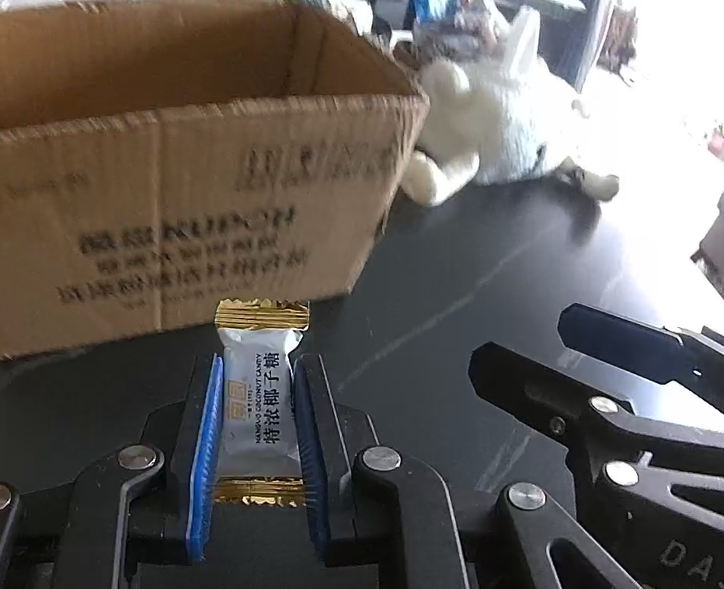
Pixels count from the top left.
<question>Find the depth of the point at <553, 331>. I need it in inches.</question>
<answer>About 14.5 inches.</answer>
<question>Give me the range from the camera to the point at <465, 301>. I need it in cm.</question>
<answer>About 36.0 centimeters.</answer>
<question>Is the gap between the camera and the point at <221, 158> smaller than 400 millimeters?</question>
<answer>Yes.</answer>
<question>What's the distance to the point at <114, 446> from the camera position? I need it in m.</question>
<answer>About 0.217 meters.</answer>
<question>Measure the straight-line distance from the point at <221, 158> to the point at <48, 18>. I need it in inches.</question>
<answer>About 6.6 inches.</answer>
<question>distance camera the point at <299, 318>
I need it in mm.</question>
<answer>About 144 millimeters.</answer>
